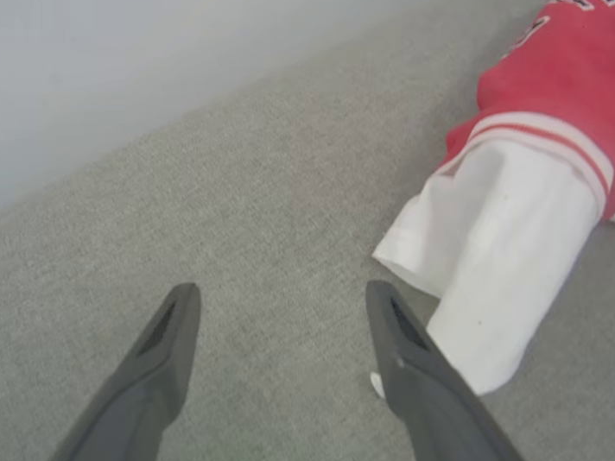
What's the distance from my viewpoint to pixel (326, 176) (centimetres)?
That's 25.4 cm.
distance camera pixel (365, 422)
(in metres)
Its depth is about 0.181 m.
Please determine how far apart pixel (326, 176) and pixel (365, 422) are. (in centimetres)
About 13.5 cm, straight-line.
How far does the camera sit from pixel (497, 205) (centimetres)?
16.7 cm from the camera.
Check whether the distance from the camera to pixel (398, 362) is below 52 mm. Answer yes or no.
No
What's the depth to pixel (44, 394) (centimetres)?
19.5 cm or so.
